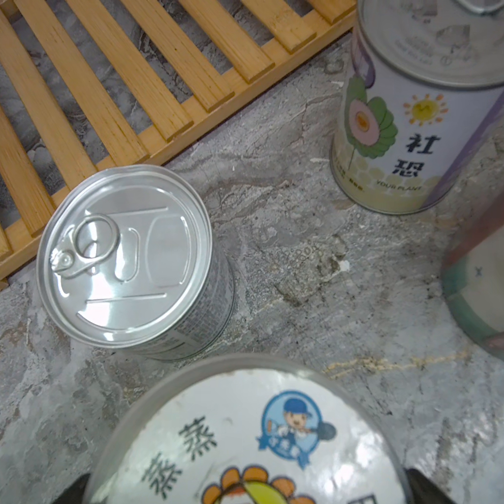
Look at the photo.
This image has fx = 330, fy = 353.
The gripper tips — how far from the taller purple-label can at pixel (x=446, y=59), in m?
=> 0.14 meters
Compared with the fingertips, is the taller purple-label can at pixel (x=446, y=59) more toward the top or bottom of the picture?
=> top
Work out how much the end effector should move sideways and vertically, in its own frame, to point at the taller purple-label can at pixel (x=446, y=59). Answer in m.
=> right by 0.07 meters; up by 0.11 meters
